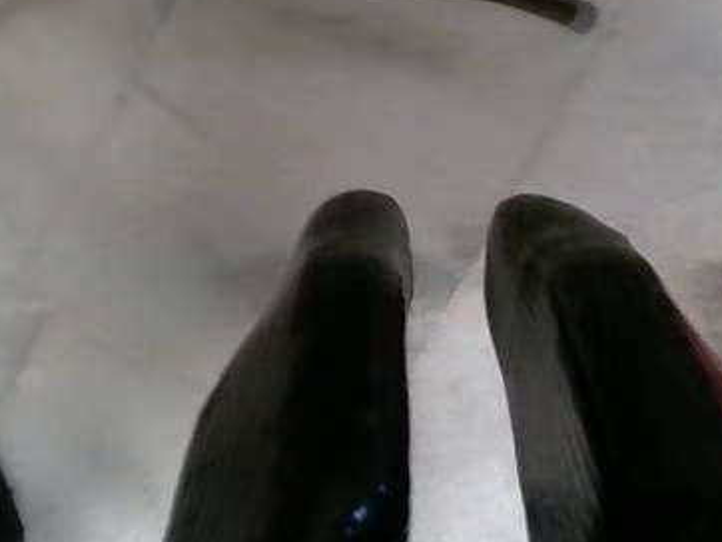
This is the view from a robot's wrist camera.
Give an estimate of the distance between the surface at column 397, row 337 and the surface at column 44, row 369. Report lengths in cm.

66

Does the surface at column 42, row 162 sit beyond the 200 cm mark from the camera?

no

Tell me the distance from the viewpoint to the surface at column 146, row 457. Report lengths in cm.

66

Give me the depth of the surface at column 208, row 120. Report lengths in cm.

68

What's the distance to the surface at column 581, row 50 from the camera position? Report lengths in cm.

68

